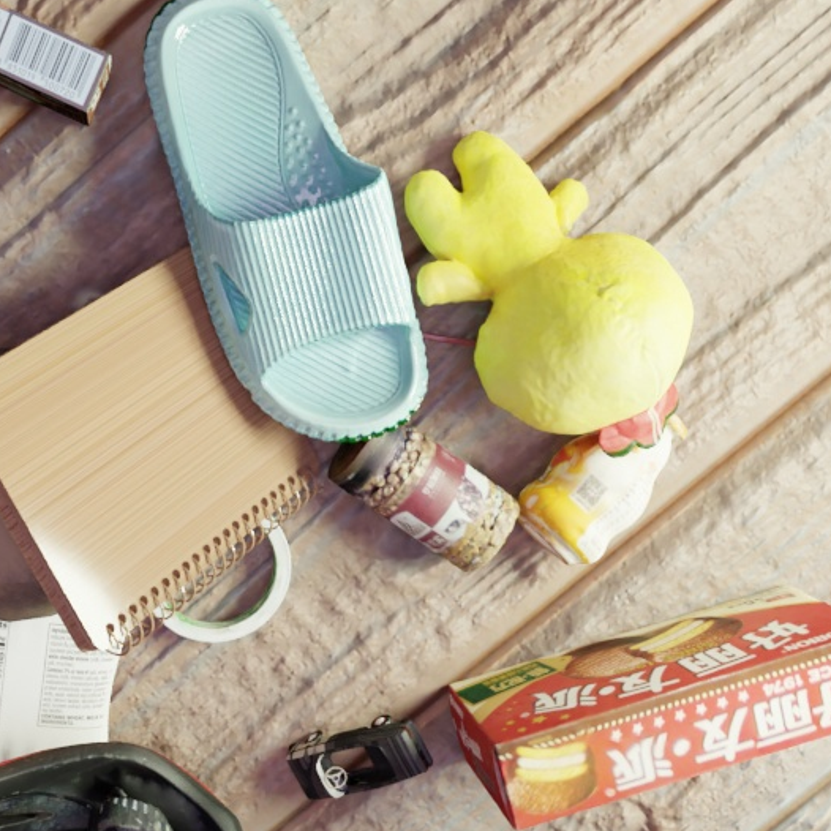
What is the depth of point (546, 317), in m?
0.795
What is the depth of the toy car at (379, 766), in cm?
91.3
